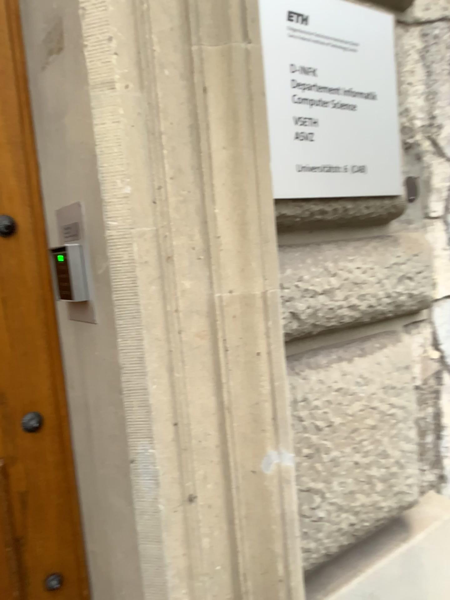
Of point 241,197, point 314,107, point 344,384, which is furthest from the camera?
point 344,384

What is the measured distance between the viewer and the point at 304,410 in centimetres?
103

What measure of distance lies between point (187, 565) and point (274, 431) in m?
0.27

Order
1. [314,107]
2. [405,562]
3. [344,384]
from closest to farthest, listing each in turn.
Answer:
[314,107]
[344,384]
[405,562]

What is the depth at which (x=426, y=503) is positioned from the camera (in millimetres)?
1281

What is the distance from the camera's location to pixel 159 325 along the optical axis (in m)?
0.80

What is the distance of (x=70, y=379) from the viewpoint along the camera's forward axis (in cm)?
103

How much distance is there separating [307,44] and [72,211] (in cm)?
57

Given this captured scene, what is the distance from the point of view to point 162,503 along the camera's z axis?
816 mm

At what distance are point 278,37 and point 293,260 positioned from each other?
1.40 feet

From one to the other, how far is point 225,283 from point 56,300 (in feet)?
1.15

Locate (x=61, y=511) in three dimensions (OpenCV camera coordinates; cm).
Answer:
(-36, 48, 108)

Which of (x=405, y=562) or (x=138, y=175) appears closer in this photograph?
(x=138, y=175)

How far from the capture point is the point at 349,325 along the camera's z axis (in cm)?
119

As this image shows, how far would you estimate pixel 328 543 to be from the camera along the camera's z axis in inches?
41.7

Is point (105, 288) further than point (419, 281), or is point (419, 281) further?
point (419, 281)

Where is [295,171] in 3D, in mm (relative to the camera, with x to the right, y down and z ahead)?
(140, -240, 971)

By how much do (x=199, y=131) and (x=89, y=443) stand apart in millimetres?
614

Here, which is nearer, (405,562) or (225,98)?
(225,98)

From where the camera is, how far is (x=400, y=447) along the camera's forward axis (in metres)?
1.21

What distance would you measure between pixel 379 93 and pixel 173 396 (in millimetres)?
803

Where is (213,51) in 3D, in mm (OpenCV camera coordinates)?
(-17, -391, 799)

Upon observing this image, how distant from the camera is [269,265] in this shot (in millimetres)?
846
